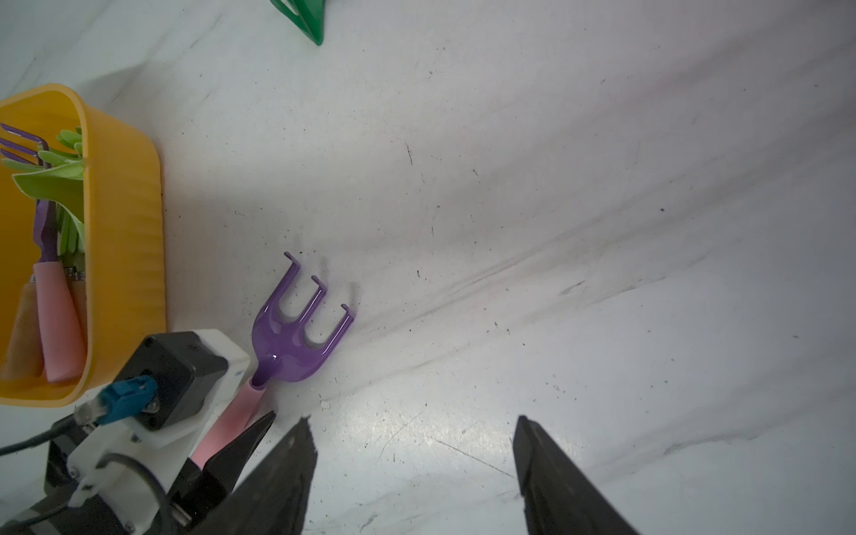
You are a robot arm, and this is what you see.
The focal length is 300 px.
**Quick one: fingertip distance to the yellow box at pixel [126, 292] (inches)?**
11.8 inches.

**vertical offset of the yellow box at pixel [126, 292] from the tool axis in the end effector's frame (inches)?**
Down 1.8 inches.

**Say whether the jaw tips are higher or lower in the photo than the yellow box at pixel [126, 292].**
Lower.

